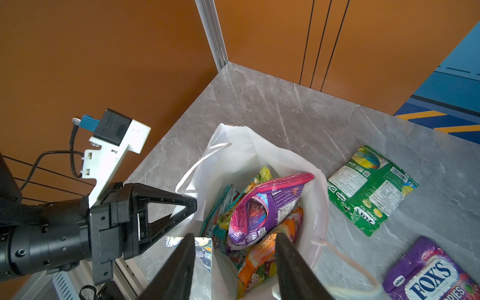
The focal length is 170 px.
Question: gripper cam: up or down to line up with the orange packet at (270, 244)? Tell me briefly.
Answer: Should be down.

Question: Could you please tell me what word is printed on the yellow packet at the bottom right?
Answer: The packet at the bottom right is purple rather than yellow, and it says FOX'S.

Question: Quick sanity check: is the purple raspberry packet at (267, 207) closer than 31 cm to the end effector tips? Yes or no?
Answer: Yes

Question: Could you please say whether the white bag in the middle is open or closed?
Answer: Open, with packets inside.

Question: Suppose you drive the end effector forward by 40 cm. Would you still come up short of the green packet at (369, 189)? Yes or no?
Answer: No

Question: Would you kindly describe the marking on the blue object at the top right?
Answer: It has diagonal yellow-orange stripes on it.

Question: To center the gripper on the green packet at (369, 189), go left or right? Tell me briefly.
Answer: Right, judging by the image.

